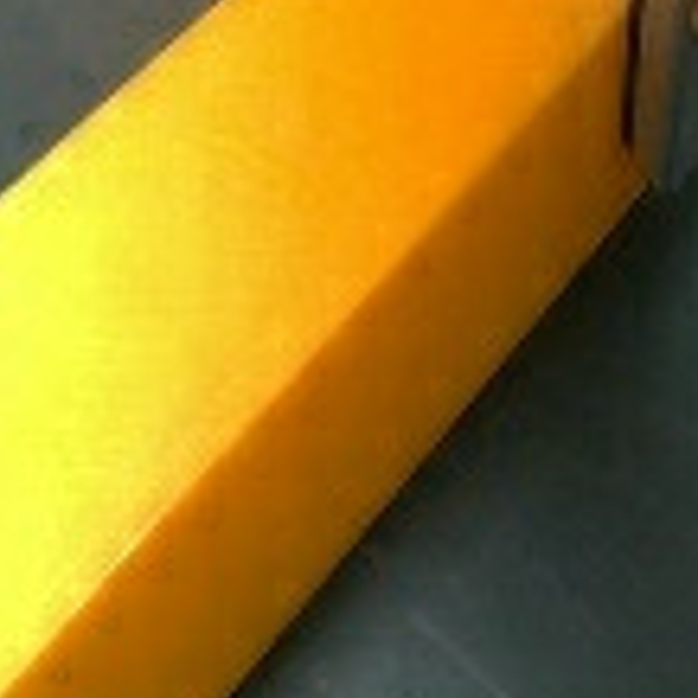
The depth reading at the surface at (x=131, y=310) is 107 millimetres.
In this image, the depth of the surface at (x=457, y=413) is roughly 134 millimetres.
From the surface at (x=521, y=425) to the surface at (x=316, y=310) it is 45 millimetres.
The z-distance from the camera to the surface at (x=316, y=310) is 104 millimetres.
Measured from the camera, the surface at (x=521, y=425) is 138 millimetres away.
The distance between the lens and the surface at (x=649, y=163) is 123 millimetres.
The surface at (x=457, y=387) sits 129 millimetres from the camera.
